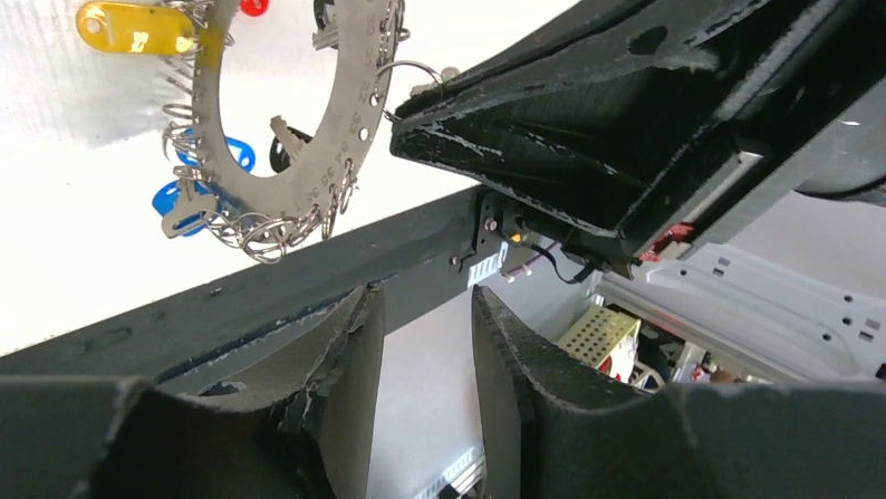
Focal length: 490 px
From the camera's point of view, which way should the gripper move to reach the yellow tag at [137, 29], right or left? left
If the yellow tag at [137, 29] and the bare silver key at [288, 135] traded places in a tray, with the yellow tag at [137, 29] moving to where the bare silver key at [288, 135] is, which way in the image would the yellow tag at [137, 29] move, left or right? right
